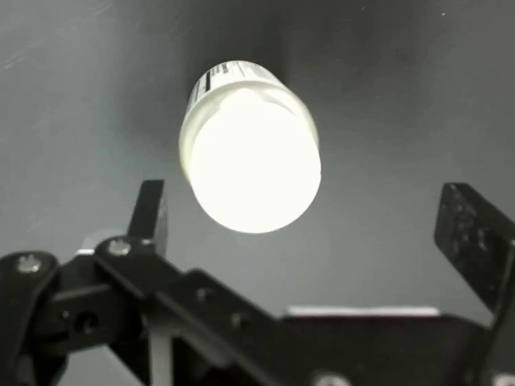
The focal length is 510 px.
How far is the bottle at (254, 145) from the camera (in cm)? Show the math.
True span ~ 4.7 cm
Edges: (179, 153), (318, 139)
Span in pixels = sqrt((318 - 179)**2 + (153 - 139)**2) = 140 px
Depth = focal length * true span / span in pixels = 510 * 4.7 / 140 = 17.1 cm
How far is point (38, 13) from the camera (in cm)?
24.7
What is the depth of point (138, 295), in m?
0.097
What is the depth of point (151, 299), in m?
0.093
